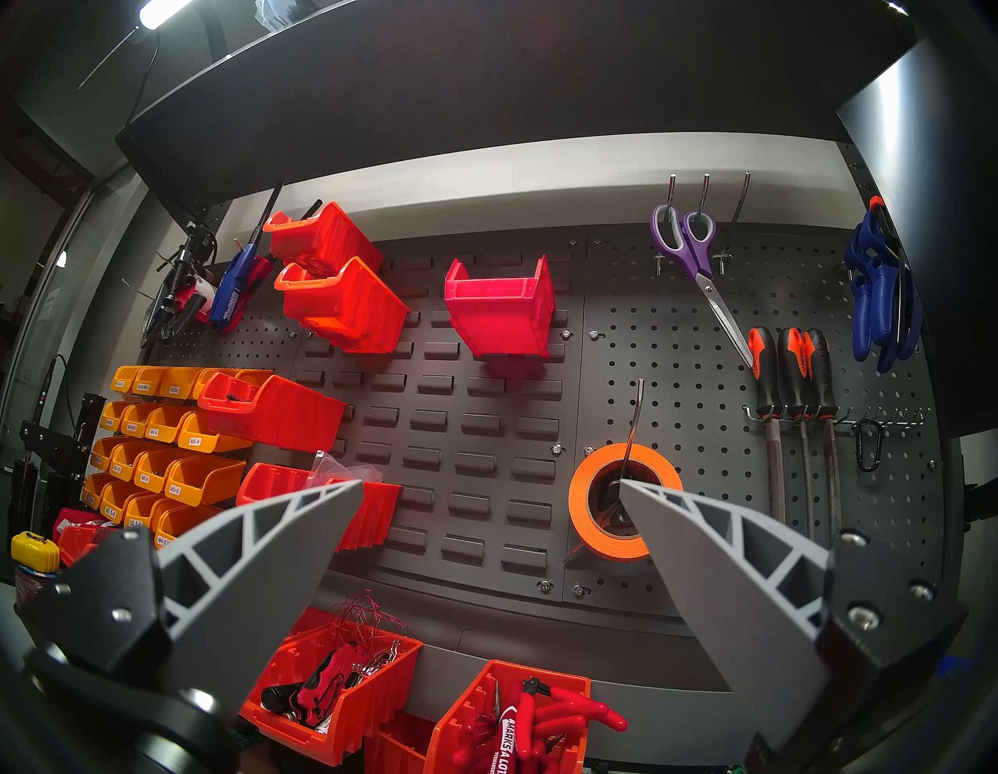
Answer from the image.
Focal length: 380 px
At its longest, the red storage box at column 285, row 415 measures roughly 174 mm.
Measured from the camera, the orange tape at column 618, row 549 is 346 mm away.
